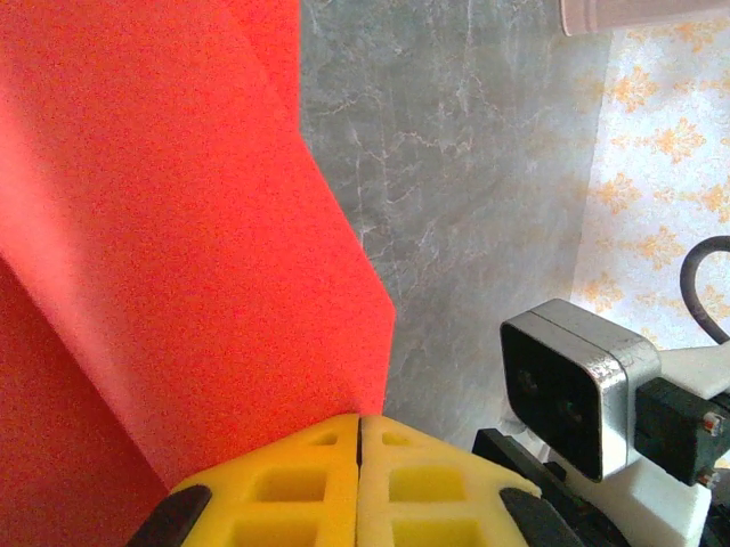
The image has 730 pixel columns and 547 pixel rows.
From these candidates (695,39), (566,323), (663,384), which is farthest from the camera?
(695,39)

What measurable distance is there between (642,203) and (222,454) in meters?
0.68

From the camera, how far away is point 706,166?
1.862ft

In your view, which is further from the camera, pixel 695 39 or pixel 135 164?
pixel 695 39

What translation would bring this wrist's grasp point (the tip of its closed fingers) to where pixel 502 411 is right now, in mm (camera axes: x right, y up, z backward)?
(107, -70, -246)

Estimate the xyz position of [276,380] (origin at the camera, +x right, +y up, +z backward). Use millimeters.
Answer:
(-14, -18, -76)

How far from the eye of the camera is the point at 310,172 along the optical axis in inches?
2.90

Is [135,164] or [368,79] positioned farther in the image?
[368,79]

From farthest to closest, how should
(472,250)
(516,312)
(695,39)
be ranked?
(695,39)
(516,312)
(472,250)

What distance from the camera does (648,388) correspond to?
0.12 meters

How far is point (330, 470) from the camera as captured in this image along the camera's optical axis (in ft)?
0.23

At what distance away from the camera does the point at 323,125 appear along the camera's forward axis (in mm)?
106

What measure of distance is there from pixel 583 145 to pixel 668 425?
445 millimetres

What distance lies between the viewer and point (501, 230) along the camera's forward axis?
256 millimetres

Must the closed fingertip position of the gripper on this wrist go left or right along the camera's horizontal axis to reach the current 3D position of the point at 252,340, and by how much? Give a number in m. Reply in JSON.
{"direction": "left", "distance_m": 0.018}

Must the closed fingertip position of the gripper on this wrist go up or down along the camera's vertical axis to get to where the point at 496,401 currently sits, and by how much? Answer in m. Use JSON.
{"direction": "down", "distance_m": 0.056}

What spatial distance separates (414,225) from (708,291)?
0.60 metres

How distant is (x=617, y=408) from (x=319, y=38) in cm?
11.9

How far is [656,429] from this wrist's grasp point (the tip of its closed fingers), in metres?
0.08

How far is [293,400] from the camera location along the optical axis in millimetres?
79

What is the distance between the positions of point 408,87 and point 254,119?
3.43 inches

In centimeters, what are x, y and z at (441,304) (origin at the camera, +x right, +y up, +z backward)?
(3.5, -1.3, -19.2)

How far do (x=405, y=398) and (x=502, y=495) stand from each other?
0.12m

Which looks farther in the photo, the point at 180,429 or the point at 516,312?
the point at 516,312

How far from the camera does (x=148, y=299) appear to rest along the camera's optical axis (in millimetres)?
60

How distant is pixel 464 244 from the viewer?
20.5 centimetres

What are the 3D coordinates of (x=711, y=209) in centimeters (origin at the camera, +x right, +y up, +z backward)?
(44.8, 8.4, -56.6)
